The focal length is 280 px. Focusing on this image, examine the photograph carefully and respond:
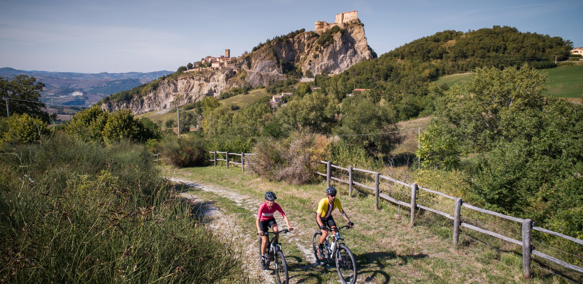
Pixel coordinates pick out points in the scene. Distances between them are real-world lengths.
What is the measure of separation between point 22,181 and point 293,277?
3.88 m

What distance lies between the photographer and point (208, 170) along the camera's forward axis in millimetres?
17953

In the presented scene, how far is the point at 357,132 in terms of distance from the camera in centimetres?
3431

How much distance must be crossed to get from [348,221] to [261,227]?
58.4 inches

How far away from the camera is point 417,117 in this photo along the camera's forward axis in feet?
175

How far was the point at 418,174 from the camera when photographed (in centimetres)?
1312

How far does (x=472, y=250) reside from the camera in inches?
223

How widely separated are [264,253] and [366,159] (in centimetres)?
1028

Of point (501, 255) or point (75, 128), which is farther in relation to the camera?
point (75, 128)

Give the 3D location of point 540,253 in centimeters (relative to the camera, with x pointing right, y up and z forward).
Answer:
(403, -181, 457)

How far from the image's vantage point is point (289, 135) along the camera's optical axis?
14.5 m

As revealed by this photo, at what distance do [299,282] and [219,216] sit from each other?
425 centimetres

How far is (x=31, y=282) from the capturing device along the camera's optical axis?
1.83 metres

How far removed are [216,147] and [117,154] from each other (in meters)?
11.2

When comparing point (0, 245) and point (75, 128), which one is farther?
point (75, 128)

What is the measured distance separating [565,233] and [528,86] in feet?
95.7

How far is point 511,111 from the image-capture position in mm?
22078

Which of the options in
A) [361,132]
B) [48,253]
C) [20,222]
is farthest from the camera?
[361,132]

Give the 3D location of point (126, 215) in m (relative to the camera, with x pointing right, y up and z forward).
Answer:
(-1.44, -0.64, 2.46)

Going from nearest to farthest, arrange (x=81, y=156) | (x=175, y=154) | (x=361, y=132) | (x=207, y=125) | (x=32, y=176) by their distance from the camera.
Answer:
(x=32, y=176)
(x=81, y=156)
(x=175, y=154)
(x=361, y=132)
(x=207, y=125)

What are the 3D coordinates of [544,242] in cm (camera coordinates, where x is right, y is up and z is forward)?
(616, -245, 685)

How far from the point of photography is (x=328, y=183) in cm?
1075
